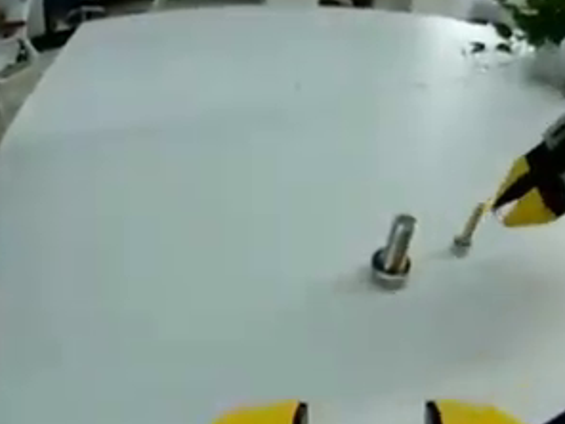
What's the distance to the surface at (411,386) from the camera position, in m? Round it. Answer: Maybe 0.27 meters.
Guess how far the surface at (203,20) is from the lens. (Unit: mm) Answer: The camera is 970 millimeters from the surface at (203,20).
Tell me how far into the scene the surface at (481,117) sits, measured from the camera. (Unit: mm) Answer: Roughly 624 millimeters from the viewpoint.
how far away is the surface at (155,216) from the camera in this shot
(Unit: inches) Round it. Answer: I'd say 16 inches.
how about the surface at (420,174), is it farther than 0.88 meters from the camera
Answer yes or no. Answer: No
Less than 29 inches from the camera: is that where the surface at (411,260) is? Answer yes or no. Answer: Yes
